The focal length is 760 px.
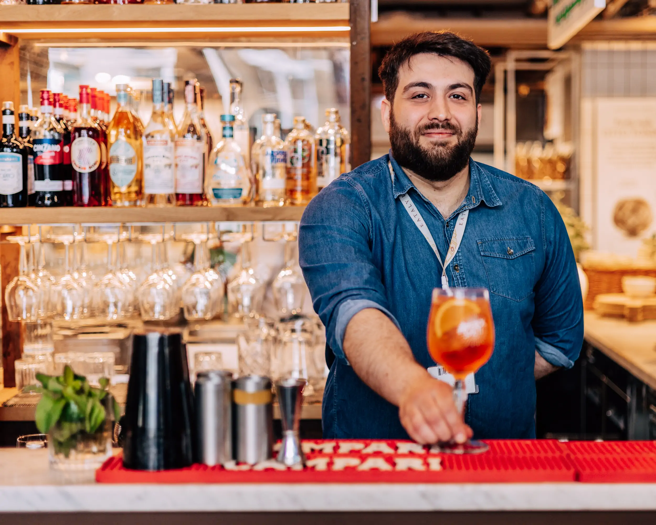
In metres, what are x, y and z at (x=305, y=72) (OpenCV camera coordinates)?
(-0.08, -0.65, 2.59)

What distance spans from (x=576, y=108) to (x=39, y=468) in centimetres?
467

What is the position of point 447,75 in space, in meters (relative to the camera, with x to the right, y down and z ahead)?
(0.27, -0.42, 1.70)

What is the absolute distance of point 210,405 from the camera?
44.9 inches

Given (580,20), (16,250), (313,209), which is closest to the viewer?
(313,209)

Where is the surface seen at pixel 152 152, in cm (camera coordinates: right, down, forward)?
(-48, -30, 206)

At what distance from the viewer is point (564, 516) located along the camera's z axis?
112 centimetres

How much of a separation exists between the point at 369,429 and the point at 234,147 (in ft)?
3.00

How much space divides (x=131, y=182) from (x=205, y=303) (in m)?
0.40

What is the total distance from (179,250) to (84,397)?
148cm

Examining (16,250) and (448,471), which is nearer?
(448,471)

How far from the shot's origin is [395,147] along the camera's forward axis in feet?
5.83

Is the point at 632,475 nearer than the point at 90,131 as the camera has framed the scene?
Yes

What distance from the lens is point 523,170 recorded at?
17.4 feet

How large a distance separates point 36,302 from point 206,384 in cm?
126

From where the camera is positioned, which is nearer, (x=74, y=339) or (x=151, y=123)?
(x=151, y=123)

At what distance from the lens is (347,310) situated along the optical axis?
1.40 m

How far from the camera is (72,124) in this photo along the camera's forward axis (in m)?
2.19

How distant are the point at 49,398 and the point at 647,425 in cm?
227

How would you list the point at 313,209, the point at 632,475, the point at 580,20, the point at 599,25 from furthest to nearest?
the point at 599,25
the point at 580,20
the point at 313,209
the point at 632,475

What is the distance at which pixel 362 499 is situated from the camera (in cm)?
107

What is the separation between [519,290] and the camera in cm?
173

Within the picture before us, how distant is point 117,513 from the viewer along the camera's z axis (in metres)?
1.13
